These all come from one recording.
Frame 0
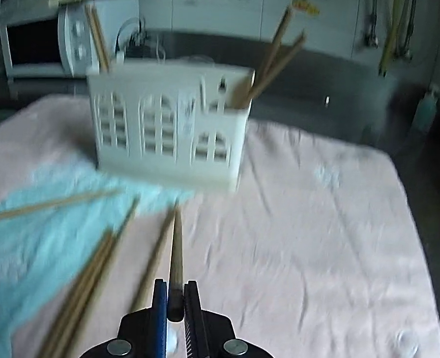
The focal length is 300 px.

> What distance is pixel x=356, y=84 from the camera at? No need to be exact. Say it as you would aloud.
Ninety-seven centimetres
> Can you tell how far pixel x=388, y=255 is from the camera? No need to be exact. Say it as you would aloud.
Thirty-two centimetres
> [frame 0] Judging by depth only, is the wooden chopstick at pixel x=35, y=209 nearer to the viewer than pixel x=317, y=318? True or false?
False
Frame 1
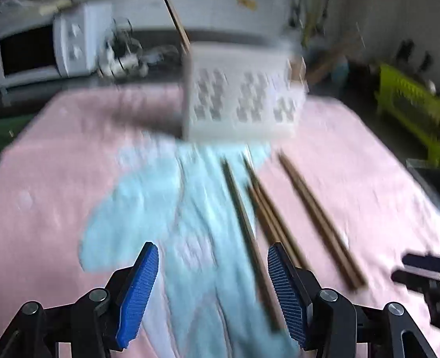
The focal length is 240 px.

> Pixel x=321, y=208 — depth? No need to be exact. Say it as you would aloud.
Twenty-nine centimetres
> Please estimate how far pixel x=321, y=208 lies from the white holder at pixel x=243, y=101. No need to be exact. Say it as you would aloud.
Eighteen centimetres
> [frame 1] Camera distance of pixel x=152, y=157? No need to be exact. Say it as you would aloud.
Thirty-four centimetres
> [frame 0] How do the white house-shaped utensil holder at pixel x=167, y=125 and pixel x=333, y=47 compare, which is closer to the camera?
The white house-shaped utensil holder at pixel x=167, y=125
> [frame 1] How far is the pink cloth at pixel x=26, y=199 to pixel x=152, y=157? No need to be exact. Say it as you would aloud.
Nineteen centimetres
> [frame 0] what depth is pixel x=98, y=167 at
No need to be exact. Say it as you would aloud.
Thirty-nine centimetres
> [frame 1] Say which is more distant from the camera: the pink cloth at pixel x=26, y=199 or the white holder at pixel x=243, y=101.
The white holder
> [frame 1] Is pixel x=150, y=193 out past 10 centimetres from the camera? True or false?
True
